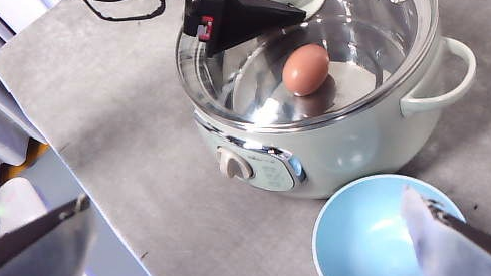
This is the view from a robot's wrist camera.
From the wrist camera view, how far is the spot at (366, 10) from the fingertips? ~37.3 cm
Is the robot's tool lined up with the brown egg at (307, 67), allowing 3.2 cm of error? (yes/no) No
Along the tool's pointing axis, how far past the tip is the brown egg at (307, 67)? ~33.5 cm
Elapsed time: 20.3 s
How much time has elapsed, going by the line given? The elapsed time is 20.3 s.
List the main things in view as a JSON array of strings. ["egg", "electric cooking pot", "bowl", "table", "robot grippers"]
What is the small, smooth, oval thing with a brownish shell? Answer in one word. Egg
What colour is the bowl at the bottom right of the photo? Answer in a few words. Light blue
